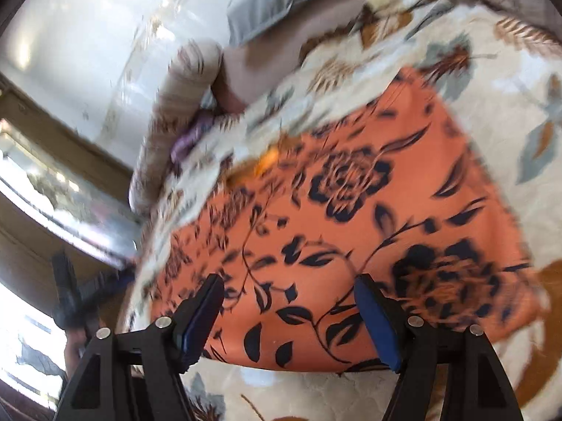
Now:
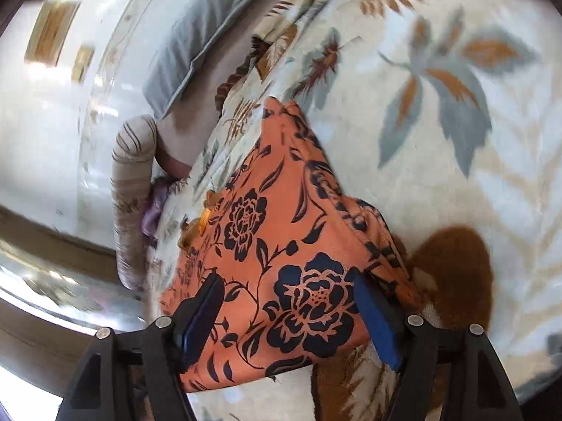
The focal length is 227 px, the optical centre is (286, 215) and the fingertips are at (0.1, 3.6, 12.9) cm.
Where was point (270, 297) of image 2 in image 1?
[382, 277]
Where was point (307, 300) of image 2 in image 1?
[433, 291]
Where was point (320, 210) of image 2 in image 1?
[477, 195]
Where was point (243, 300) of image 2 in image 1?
[335, 271]
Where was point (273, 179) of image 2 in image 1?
[404, 146]
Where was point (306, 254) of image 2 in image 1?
[447, 236]
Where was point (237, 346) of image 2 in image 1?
[316, 327]
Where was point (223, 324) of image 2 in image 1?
[288, 292]
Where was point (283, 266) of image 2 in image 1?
[416, 243]
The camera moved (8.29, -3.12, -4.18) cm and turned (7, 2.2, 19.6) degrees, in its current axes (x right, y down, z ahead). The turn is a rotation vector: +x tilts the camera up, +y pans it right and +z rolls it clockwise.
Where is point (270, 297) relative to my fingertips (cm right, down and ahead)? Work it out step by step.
Match in image 1: (382, 277)
Lens distortion: too large to triangulate
Estimated depth: about 16.1 cm
Right of the camera: about -1.2 cm
Down from the camera: about 6.2 cm
Offset = (right, down, depth) - fingertips = (-1.2, 6.2, 16.1) - (0.1, 3.6, 12.9) = (-1.3, 2.6, 3.2) cm
Between the fingers? no
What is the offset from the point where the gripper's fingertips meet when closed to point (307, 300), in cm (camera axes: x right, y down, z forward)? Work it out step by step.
Match in image 1: (433, 291)
Lens distortion: too large to triangulate
Estimated depth: about 13.7 cm
Right of the camera: about 1.3 cm
Down from the camera: about 5.5 cm
Offset = (right, down, depth) - fingertips = (1.3, 5.5, 13.7) - (0.1, 3.6, 12.9) = (1.2, 1.9, 0.8) cm
Between the fingers? no
